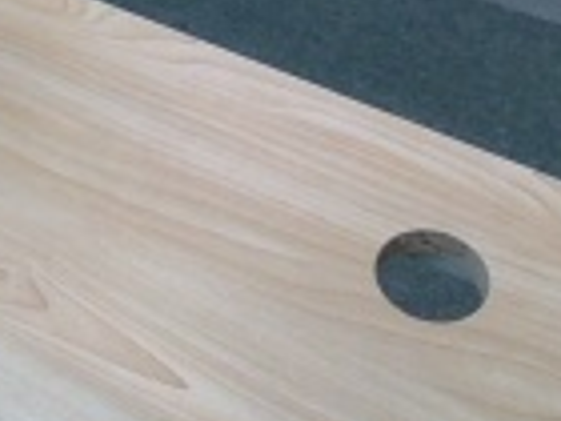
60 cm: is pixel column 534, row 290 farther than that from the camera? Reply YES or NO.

NO.

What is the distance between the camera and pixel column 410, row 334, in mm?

Approximately 376 mm.

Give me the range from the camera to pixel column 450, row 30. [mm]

Approximately 1455 mm.

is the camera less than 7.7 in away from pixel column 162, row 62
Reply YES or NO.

NO.

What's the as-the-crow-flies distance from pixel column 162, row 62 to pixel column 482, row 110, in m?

Approximately 0.935 m.

